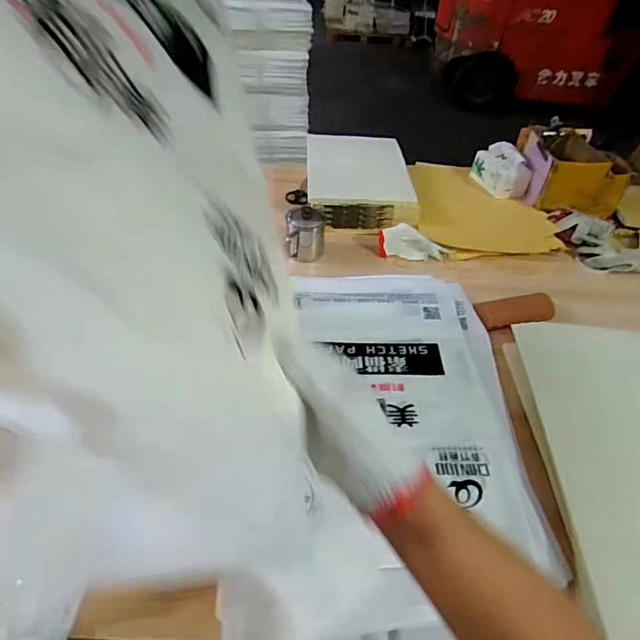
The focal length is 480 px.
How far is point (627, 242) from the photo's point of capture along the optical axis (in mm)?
1193

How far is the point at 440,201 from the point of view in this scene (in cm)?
141.7

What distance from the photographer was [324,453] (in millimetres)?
350

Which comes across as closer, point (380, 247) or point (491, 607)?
point (491, 607)

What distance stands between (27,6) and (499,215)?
1217 mm

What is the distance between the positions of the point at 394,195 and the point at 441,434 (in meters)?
0.615

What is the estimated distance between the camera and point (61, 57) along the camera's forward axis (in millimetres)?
252

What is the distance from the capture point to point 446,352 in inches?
34.49

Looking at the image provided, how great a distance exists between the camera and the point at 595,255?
1.105 m

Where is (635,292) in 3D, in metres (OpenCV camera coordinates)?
(0.738, -0.065, 1.126)

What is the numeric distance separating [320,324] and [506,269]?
49.2 cm

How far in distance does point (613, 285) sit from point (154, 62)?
1.172 metres

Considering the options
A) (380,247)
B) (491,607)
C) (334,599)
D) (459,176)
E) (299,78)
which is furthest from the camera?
(299,78)

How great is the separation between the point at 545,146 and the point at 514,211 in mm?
173

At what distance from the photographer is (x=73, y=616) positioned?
1.751 ft

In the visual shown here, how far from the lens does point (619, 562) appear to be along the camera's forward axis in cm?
80.4

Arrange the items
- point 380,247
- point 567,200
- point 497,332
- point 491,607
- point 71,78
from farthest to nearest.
1. point 567,200
2. point 380,247
3. point 497,332
4. point 491,607
5. point 71,78

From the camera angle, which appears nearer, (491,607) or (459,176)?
(491,607)

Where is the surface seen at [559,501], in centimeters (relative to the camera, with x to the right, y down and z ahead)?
(33.7, 25.5, 67.6)

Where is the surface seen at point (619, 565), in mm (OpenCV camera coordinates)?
(499, 409, 802)

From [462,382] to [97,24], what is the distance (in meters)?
0.712

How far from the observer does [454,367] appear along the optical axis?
2.784 feet

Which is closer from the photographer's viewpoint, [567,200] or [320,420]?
[320,420]
